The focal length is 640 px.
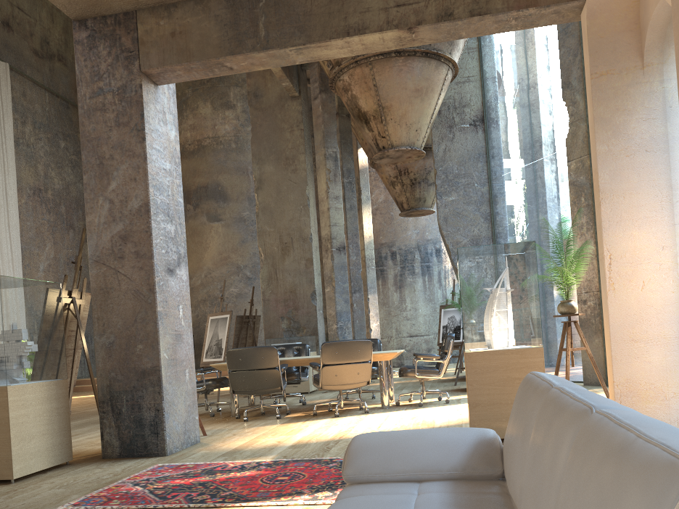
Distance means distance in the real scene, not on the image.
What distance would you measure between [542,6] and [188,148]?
16.4 m

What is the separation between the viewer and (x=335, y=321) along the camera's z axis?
445 inches

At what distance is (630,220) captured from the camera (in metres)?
4.90

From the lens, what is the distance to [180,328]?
588 centimetres

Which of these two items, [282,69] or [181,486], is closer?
[181,486]

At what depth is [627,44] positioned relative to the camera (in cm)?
507

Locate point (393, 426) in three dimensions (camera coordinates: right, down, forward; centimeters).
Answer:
(53, 169, 612)

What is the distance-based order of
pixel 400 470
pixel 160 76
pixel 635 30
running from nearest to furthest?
1. pixel 400 470
2. pixel 635 30
3. pixel 160 76

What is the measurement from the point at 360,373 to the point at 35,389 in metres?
3.62

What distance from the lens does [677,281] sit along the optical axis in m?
4.78

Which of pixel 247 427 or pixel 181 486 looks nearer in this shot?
pixel 181 486

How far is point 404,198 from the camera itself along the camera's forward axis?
14.4m

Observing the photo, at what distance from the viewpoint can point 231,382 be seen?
748cm

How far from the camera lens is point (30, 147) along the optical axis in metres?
18.0

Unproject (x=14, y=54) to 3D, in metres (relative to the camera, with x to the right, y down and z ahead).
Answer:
(-8.72, -5.30, 17.91)

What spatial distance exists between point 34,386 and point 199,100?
1658 centimetres

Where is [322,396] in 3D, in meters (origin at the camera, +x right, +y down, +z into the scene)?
(-0.28, 2.31, 10.25)

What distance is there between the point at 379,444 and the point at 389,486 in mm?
217

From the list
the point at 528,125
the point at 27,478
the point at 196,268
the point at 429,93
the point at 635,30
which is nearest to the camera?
the point at 27,478

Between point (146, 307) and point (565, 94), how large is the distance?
6.86 metres

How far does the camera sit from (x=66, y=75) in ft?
66.5

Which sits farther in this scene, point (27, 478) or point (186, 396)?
point (186, 396)

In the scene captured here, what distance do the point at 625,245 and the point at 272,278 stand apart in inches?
332
